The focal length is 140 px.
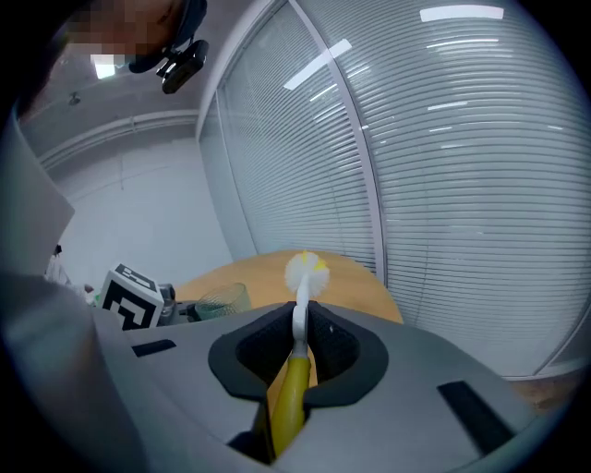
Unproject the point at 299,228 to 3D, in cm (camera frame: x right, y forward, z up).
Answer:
(-1.0, 75.5, 3.1)

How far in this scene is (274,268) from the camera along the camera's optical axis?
613 millimetres

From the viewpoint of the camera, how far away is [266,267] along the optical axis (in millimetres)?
637

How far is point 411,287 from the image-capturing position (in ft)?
1.41

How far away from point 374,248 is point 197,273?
7.408 feet

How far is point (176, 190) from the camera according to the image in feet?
5.01

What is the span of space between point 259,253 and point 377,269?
1002 millimetres

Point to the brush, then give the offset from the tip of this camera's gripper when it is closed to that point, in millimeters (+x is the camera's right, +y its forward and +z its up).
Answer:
[301,315], offset (7, -11, -8)

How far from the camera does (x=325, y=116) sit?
43.2 centimetres

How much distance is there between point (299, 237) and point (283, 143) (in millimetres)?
500

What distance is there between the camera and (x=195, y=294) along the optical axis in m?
0.48

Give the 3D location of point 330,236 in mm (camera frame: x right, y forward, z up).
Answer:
(131, 633, -8)

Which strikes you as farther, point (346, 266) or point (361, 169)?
point (346, 266)

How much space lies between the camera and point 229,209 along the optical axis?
1349 millimetres

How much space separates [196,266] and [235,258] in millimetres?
607

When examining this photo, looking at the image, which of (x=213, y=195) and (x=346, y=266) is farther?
(x=213, y=195)

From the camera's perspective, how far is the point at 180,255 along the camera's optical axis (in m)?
1.59

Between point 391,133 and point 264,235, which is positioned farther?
point 264,235
